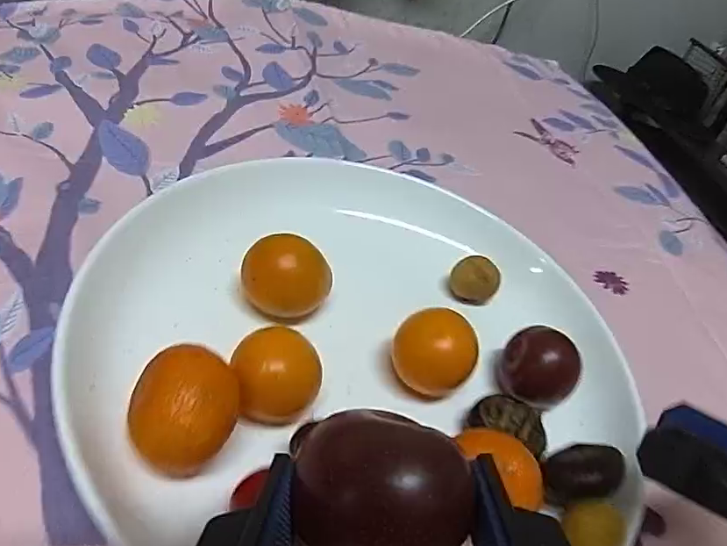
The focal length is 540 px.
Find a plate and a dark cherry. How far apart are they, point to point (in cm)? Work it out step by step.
Plate: at (157, 284), depth: about 22.3 cm
Dark cherry: at (537, 367), depth: about 23.2 cm
Difference in the image plane: about 17.1 cm
Depth difference = 23.2 - 22.3 = 0.9 cm
Straight-line distance = sqrt(difference in the image plane^2 + depth difference^2) = sqrt(17.1^2 + 0.9^2) = 17.1 cm
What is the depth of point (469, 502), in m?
0.107
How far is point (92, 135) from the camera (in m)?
0.283
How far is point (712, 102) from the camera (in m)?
1.190
